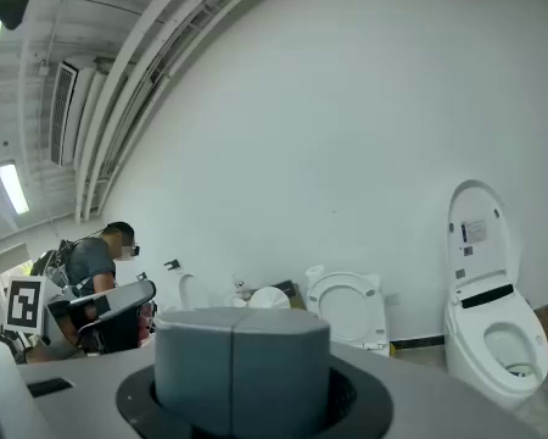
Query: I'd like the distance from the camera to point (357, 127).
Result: 90.6 centimetres
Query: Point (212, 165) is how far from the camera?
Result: 135.5 centimetres
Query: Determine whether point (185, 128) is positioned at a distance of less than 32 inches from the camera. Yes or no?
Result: no
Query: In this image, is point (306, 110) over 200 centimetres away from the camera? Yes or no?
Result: no
